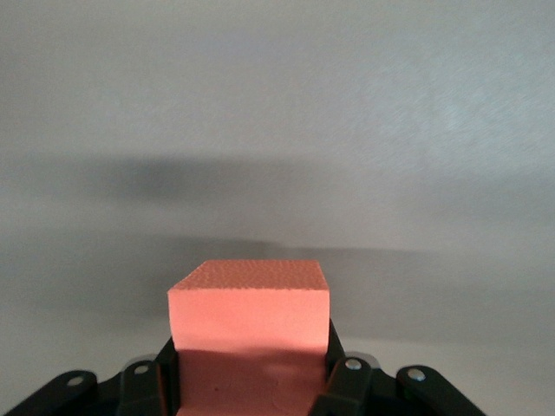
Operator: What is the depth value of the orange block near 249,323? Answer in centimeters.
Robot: 12.0 cm
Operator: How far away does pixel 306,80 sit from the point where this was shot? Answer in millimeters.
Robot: 212 mm
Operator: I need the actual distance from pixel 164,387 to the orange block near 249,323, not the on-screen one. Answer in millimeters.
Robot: 35 mm
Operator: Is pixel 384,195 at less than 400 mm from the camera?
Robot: yes
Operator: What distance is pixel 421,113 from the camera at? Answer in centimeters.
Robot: 20.7 cm
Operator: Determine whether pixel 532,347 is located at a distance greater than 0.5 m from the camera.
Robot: no
